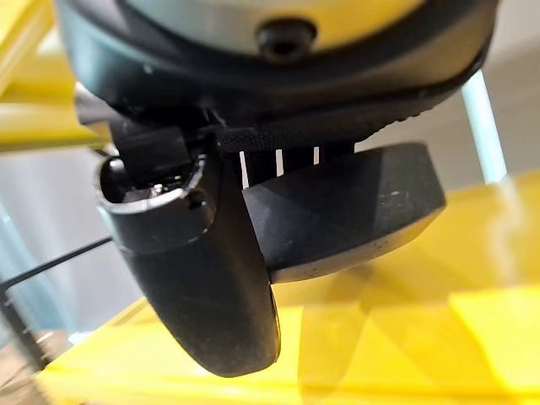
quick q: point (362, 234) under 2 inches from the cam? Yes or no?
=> No
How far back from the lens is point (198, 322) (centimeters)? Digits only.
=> 6.6
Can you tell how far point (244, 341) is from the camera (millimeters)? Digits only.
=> 69
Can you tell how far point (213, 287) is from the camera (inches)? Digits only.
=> 2.5
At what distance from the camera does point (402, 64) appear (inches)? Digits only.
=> 2.0
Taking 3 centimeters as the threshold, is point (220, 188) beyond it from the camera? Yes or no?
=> Yes
